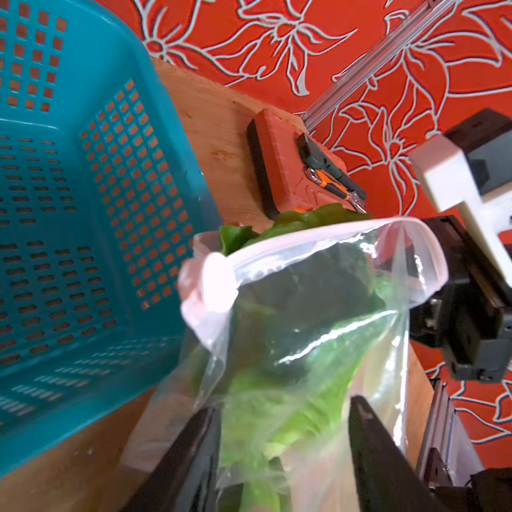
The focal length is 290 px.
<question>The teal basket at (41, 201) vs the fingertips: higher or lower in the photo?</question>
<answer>In the photo, the teal basket at (41, 201) appears higher than the fingertips.</answer>
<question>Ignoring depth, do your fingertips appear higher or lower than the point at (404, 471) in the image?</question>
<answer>The fingertips are higher in the image.</answer>
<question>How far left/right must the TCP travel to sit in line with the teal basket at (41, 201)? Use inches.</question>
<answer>Roughly 7.7 in to the left.</answer>
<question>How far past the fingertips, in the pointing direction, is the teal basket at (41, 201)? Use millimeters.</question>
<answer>I'd say 161 mm.</answer>
